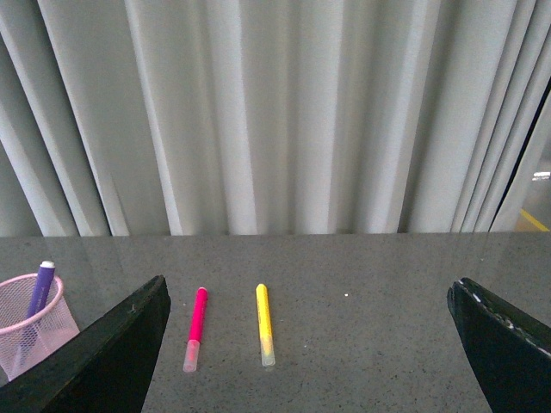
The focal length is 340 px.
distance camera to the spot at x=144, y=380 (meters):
0.086
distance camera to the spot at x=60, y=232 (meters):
0.669
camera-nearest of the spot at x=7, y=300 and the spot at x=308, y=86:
spot at x=7, y=300
